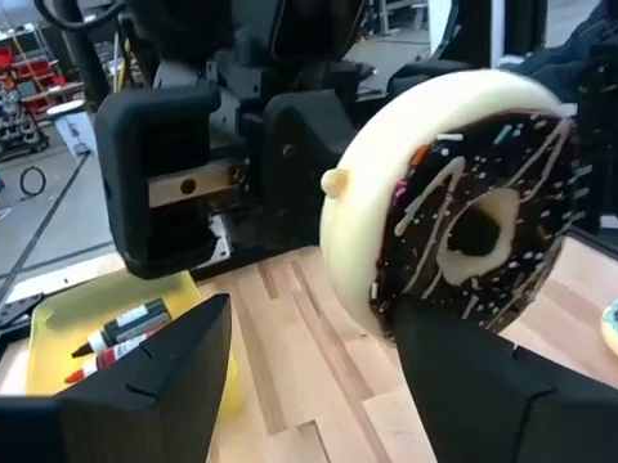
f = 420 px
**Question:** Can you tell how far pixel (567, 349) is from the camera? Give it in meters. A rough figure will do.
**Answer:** 0.38 meters.

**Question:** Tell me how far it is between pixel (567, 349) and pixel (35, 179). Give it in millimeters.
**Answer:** 5029 millimeters.

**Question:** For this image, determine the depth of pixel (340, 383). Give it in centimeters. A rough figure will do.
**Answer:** 39 centimeters.

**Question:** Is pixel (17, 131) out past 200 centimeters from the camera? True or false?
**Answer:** True.

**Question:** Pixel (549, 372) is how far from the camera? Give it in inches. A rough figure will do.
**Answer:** 3 inches.

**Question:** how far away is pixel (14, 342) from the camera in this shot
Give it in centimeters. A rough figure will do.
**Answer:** 53 centimeters.

